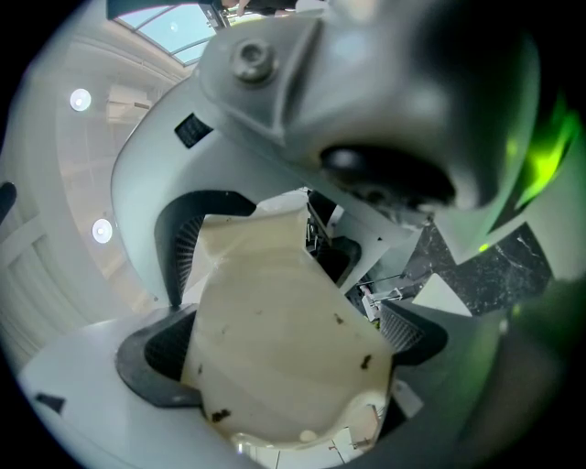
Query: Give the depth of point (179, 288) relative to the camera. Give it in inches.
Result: 2.8 in
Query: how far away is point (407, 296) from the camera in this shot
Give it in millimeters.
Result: 483 mm
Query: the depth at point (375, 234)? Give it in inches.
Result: 3.4 in
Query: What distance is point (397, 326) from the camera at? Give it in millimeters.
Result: 58 mm
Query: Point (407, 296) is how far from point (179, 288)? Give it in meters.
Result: 0.746 m
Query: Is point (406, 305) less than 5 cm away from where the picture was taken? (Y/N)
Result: N
